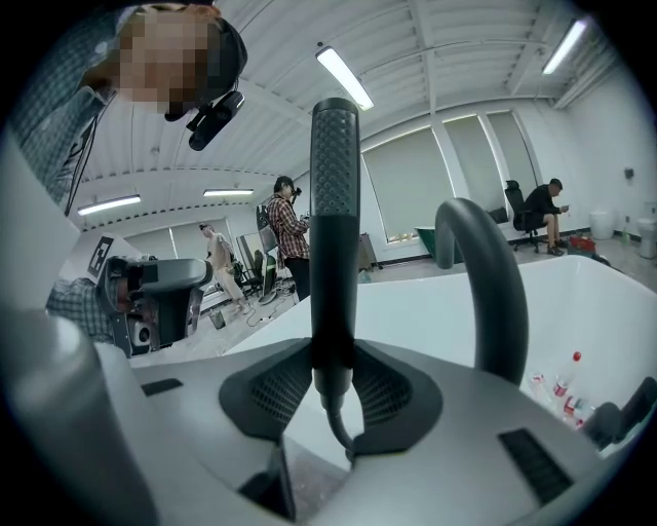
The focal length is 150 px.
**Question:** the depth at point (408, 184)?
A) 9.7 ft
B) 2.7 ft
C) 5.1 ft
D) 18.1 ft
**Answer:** A) 9.7 ft

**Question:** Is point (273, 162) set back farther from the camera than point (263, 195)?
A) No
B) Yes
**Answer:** A) No

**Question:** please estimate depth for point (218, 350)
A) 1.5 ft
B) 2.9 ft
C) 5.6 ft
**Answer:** C) 5.6 ft

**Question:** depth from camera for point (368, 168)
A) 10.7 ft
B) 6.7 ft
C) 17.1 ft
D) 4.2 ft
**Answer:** A) 10.7 ft

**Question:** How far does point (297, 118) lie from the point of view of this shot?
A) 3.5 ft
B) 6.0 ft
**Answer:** B) 6.0 ft

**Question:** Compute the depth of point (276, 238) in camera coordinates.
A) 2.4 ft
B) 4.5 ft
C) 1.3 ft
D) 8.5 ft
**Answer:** B) 4.5 ft

